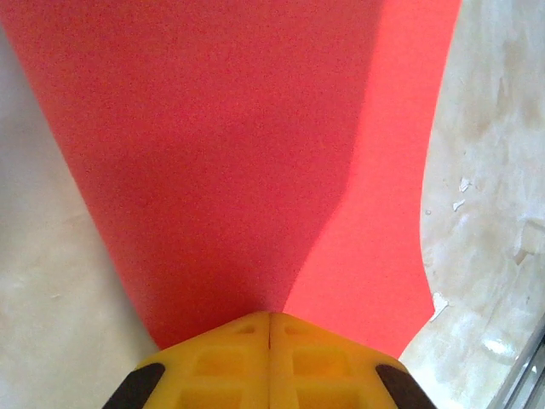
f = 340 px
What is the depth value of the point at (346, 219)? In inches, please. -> Around 4.3 inches.
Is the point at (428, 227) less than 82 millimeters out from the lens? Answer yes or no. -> No.
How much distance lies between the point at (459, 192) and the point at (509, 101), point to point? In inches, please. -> They're about 2.6 inches apart.
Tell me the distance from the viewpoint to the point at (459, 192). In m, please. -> 0.153 meters or so.
